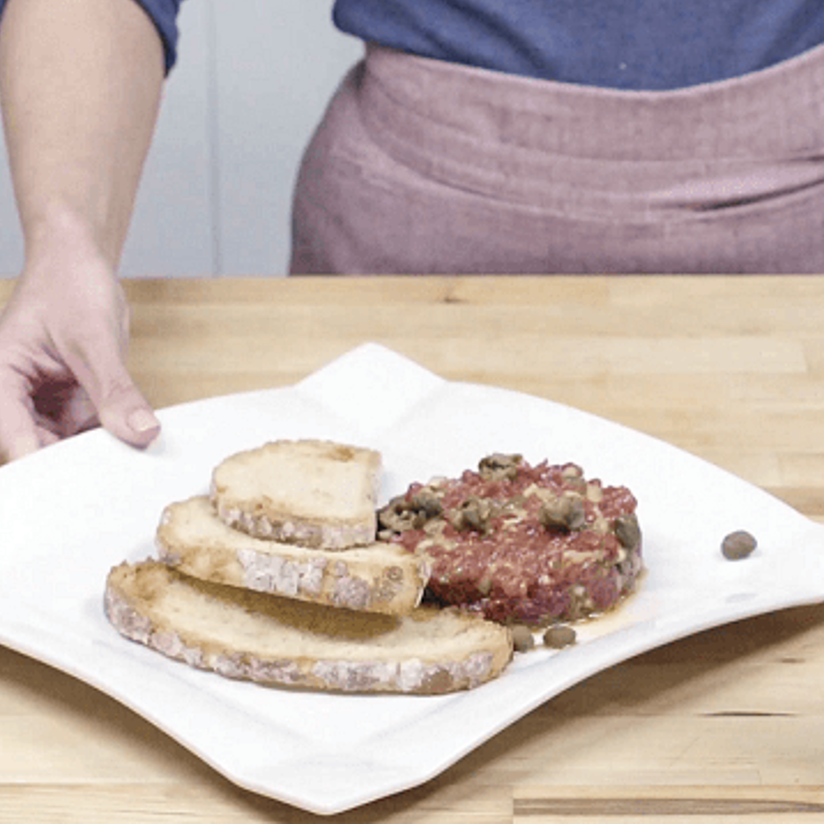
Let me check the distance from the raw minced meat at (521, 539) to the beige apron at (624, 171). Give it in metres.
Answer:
about 0.5 m
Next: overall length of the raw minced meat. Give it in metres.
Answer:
about 0.1 m
